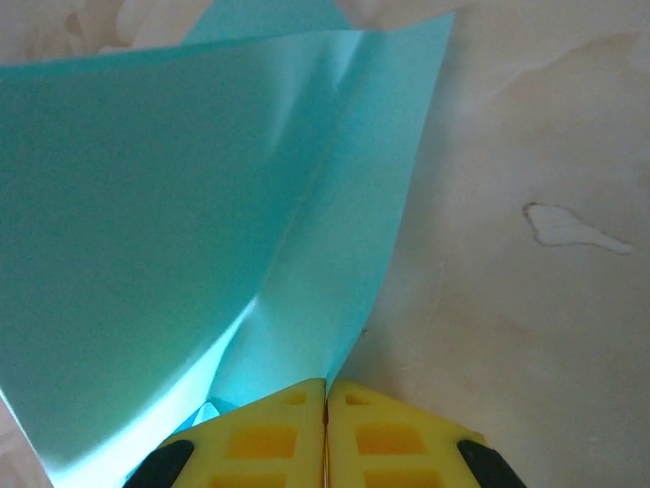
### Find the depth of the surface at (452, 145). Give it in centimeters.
7.7 cm

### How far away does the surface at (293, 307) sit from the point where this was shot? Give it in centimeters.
9.9 cm

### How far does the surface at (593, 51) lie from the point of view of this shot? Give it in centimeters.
6.4 cm

